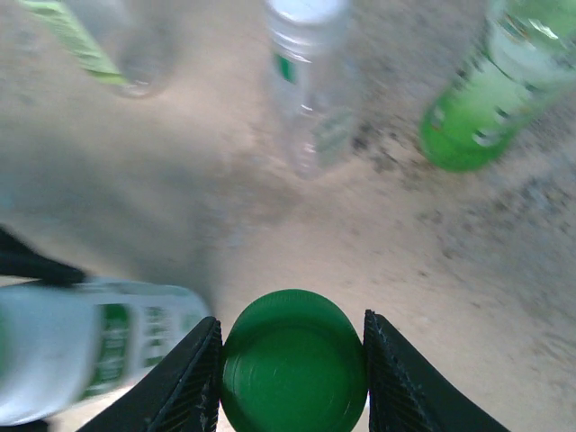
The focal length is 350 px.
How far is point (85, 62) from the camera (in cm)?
28.6
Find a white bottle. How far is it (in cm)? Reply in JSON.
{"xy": [81, 346], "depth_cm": 13.3}
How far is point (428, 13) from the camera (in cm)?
34.2
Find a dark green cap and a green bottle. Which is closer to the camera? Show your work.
Dark green cap: at (293, 369), depth ≈ 8.7 cm
Green bottle: at (481, 99), depth ≈ 21.0 cm
Comparison: 8.7 < 21.0
Answer: dark green cap
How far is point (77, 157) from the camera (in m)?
0.330
